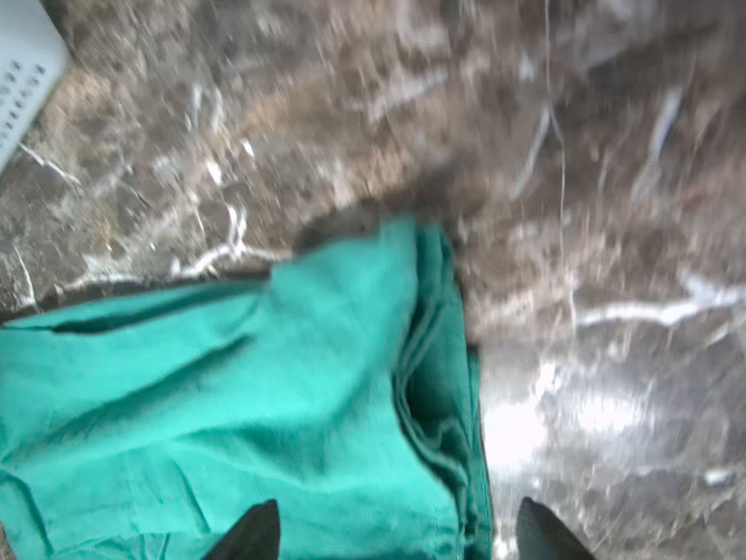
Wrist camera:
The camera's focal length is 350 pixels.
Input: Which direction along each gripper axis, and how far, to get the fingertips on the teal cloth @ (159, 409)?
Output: left 6.2 in, down 2.6 in, forward 4.6 in
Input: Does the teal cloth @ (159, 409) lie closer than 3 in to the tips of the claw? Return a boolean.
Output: false
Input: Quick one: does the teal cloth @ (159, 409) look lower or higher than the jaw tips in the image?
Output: higher
